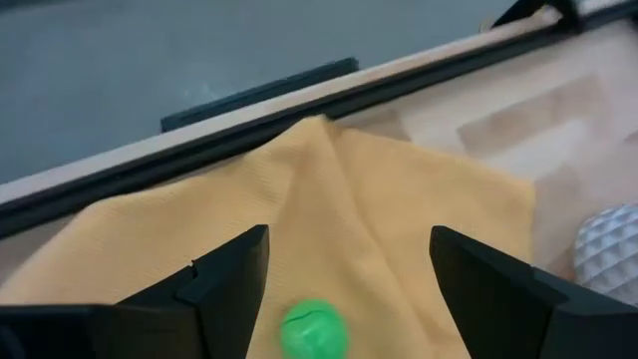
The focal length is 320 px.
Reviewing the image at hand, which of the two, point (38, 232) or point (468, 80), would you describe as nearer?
point (38, 232)

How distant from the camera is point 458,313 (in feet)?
0.293

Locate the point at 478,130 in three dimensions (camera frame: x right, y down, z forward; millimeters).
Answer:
(170, -57, 351)

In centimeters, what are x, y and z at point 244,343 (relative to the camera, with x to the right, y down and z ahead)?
(-2.0, 4.1, 8.3)

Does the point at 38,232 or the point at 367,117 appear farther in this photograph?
the point at 367,117

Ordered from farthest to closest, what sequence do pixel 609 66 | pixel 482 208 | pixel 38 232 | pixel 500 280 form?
pixel 609 66 → pixel 482 208 → pixel 38 232 → pixel 500 280

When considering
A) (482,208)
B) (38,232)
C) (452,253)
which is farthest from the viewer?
(482,208)

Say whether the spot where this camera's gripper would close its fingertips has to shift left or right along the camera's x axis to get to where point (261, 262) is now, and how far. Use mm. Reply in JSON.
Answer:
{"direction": "left", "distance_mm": 28}

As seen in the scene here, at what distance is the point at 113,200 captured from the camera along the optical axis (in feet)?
0.822

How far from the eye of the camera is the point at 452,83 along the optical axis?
362 millimetres

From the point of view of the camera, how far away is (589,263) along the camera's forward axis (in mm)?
308

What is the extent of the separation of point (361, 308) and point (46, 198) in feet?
0.877

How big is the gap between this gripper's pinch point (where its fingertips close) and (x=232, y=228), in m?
0.180

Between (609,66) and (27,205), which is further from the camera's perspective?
(609,66)

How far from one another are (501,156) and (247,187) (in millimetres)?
269

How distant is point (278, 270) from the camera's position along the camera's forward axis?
10.38 inches

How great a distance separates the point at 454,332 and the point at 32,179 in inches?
14.81

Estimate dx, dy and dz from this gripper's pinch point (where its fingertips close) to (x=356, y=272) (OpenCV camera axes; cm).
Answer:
(1.8, 5.5, 15.7)

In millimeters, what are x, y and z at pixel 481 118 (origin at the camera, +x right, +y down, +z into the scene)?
(177, -72, 356)

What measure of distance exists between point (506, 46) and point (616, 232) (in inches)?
9.14

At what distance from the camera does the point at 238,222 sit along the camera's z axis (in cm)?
26.9

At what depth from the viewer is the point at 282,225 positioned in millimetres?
270

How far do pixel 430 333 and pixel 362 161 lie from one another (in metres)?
0.166

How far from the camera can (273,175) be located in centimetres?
27.5

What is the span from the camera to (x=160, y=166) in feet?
0.905

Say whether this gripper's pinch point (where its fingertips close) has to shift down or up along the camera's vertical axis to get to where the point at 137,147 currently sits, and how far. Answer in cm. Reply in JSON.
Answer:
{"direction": "up", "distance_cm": 5.0}

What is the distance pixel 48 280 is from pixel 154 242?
0.218 ft
